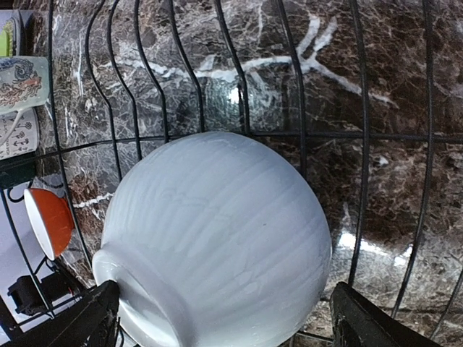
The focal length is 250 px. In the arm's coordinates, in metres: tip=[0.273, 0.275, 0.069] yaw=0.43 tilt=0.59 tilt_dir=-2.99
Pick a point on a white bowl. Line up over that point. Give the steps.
White bowl: pixel (215, 249)
Going straight down, the gripper lands at: (225, 299)
Error right in the picture ≈ 0.004 m
Error up in the picture ≈ 0.033 m
Picture right, in the arm's axes = (cos(yaw), sin(yaw)) = (cos(0.43), sin(0.43)) = (0.909, 0.417)
Picture up, in the arm's axes = (-sin(yaw), cos(yaw)) = (-0.417, 0.909)
Move = error right × picture right + error up × picture up = 0.004 × (0.909, 0.417) + 0.033 × (-0.417, 0.909) = (-0.010, 0.032) m
Target = tip + move = (0.273, 0.275) + (-0.010, 0.032) = (0.263, 0.307) m
Distance to move = √((-0.010)² + 0.032²) = 0.034 m
Lined up before moving (within 0.02 m)? 0.034 ≥ 0.02, so no
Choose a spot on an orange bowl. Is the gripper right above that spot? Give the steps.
Orange bowl: pixel (51, 217)
Going straight down, the gripper lands at: (225, 299)
Error right in the picture ≈ -0.298 m
Error up in the picture ≈ -0.059 m, after correcting for the viewing angle (in raw pixels, the point is above the landing spot)
Picture right, in the arm's axes = (cos(yaw), sin(yaw)) = (cos(0.43), sin(0.43)) = (0.909, 0.417)
Picture up, in the arm's axes = (-sin(yaw), cos(yaw)) = (-0.417, 0.909)
Move = error right × picture right + error up × picture up = -0.298 × (0.909, 0.417) + (-0.059) × (-0.417, 0.909) = (-0.246, -0.178) m
Target = tip + move = (0.273, 0.275) + (-0.246, -0.178) = (0.027, 0.097) m
Distance to move = √((-0.246)² + (-0.178)²) = 0.304 m
Lined up (within 0.02 m)? 0.304 ≥ 0.02, so no
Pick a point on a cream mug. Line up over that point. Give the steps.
Cream mug: pixel (24, 82)
Going straight down, the gripper lands at: (225, 299)
Error right in the picture ≈ -0.325 m
Error up in the picture ≈ 0.126 m
Picture right, in the arm's axes = (cos(yaw), sin(yaw)) = (cos(0.43), sin(0.43)) = (0.909, 0.417)
Picture up, in the arm's axes = (-sin(yaw), cos(yaw)) = (-0.417, 0.909)
Move = error right × picture right + error up × picture up = -0.325 × (0.909, 0.417) + 0.126 × (-0.417, 0.909) = (-0.348, -0.021) m
Target = tip + move = (0.273, 0.275) + (-0.348, -0.021) = (-0.075, 0.254) m
Distance to move = √((-0.348)² + (-0.021)²) = 0.349 m
Lined up before moving (within 0.02 m)? 0.349 ≥ 0.02, so no
